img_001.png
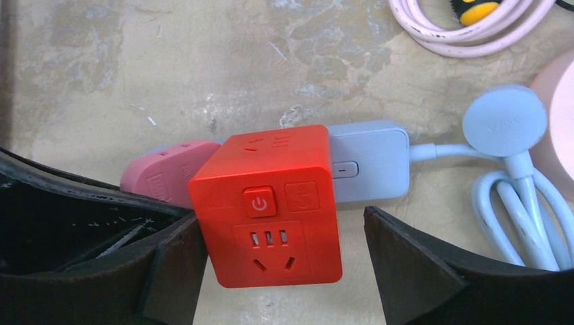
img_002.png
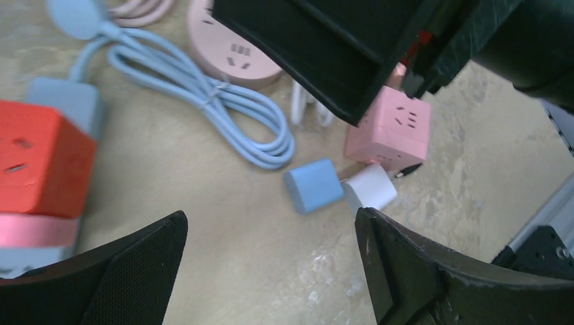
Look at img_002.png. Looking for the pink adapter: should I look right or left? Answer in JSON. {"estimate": "right"}
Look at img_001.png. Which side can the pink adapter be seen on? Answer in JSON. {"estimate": "right"}
